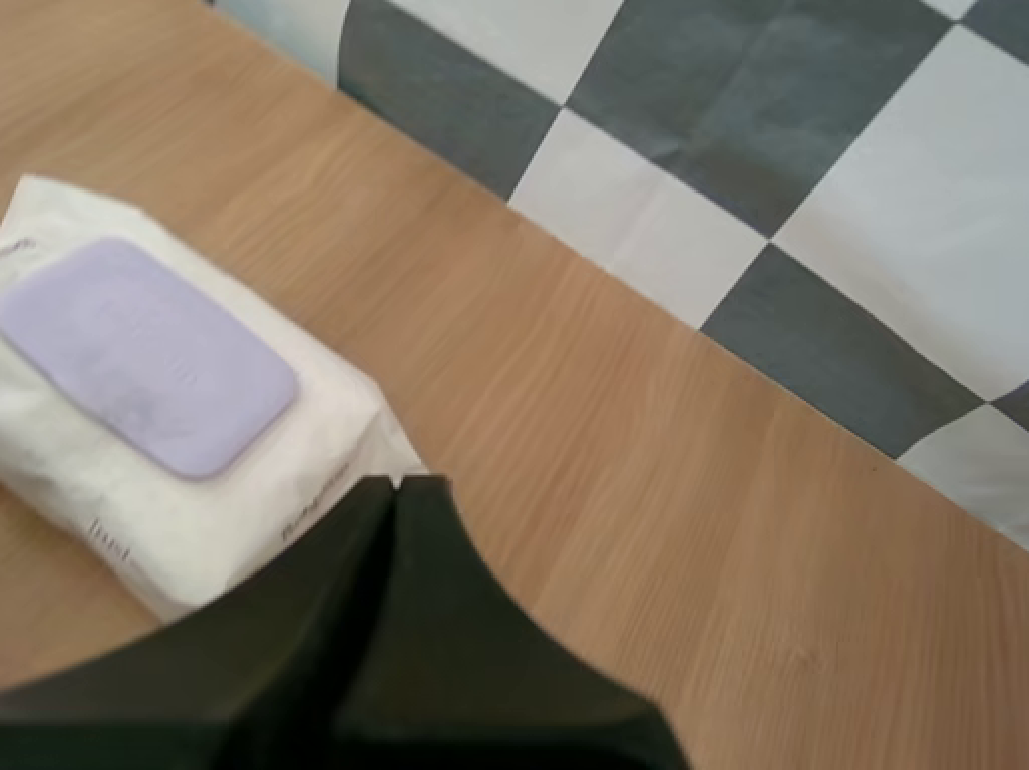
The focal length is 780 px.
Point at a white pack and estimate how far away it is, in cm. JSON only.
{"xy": [175, 538], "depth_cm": 27.3}
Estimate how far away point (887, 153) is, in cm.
42.3
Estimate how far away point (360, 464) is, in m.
0.333
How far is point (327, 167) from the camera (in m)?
0.501
